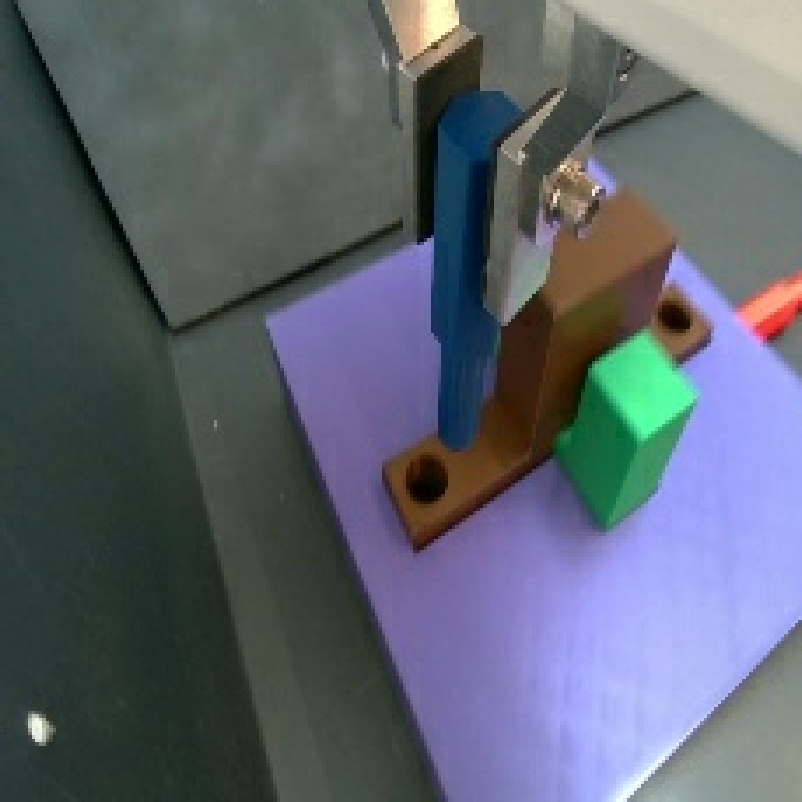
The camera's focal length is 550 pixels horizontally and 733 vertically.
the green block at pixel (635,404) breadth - 3.8 cm.
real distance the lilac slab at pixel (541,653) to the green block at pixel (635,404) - 8.1 cm.
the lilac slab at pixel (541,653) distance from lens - 21.3 cm.
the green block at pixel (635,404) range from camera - 20.5 cm.
